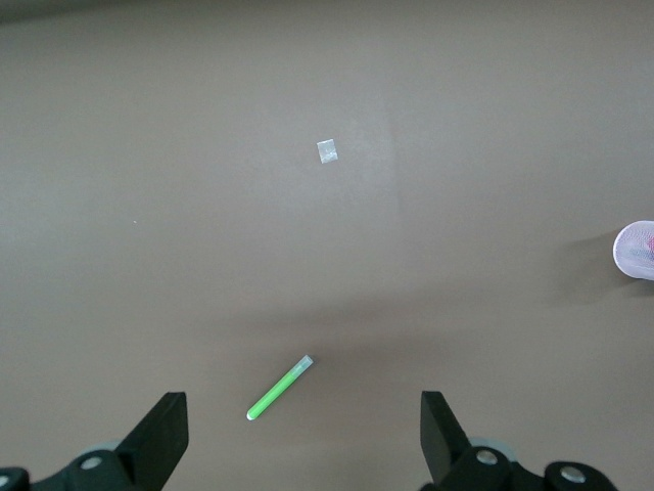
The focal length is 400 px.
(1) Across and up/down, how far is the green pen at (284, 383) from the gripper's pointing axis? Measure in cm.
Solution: The alignment correction needed for the green pen at (284, 383) in the gripper frame is 5.8 centimeters left and 17.1 centimeters down.
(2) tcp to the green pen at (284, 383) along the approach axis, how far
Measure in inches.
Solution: Roughly 16.0 inches.
